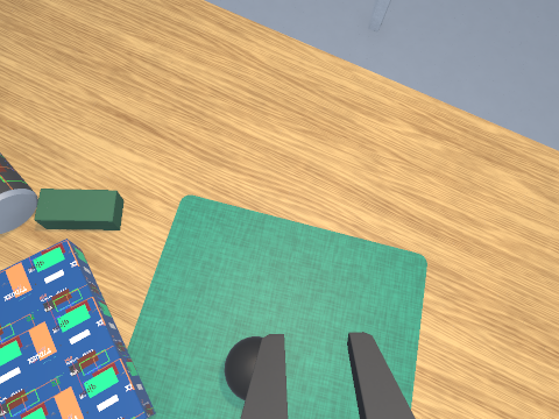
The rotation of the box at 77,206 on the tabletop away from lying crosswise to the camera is 1°.
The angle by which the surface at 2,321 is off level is 0°.
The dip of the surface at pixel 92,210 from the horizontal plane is 0°.
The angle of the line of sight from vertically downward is 22°.
